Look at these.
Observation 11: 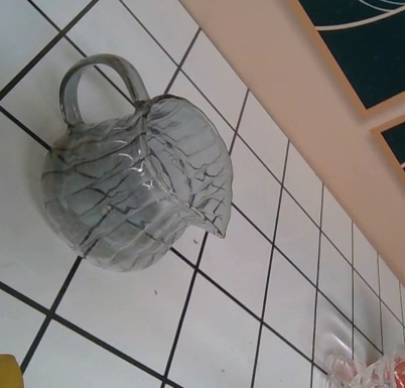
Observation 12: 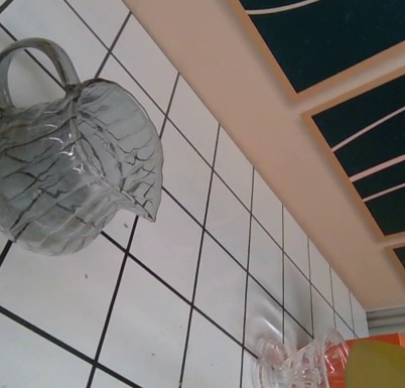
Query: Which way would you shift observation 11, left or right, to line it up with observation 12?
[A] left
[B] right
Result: [A] left
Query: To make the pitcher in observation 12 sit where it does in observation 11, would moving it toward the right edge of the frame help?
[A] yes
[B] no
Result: [A] yes
